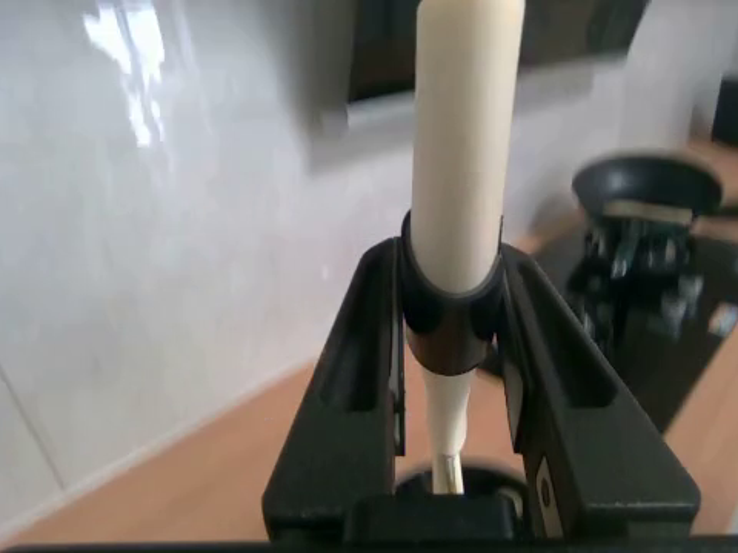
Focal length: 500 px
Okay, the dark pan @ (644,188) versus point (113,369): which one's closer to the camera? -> Should be point (113,369).
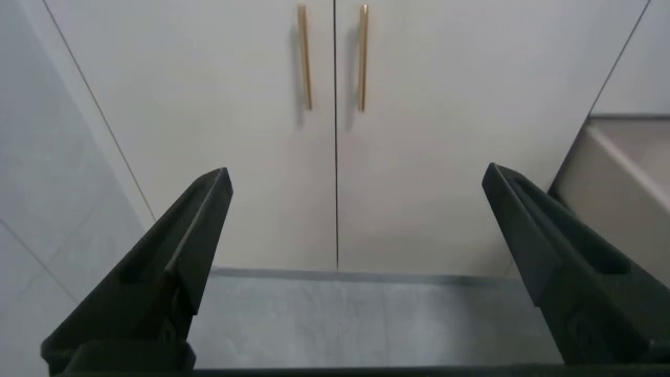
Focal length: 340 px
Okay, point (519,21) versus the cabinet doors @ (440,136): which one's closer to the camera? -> Should be point (519,21).
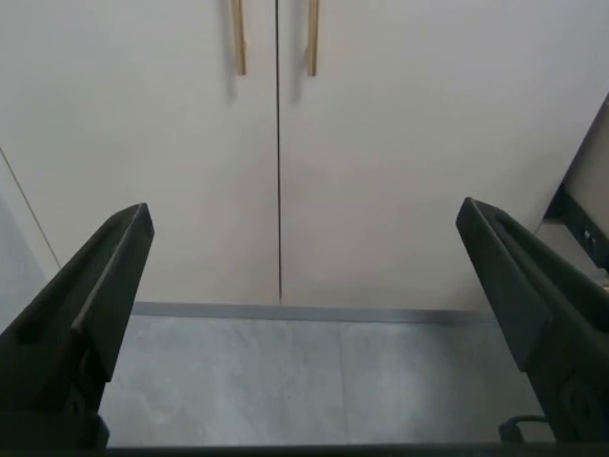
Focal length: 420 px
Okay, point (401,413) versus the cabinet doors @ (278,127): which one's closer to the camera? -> Should be the cabinet doors @ (278,127).
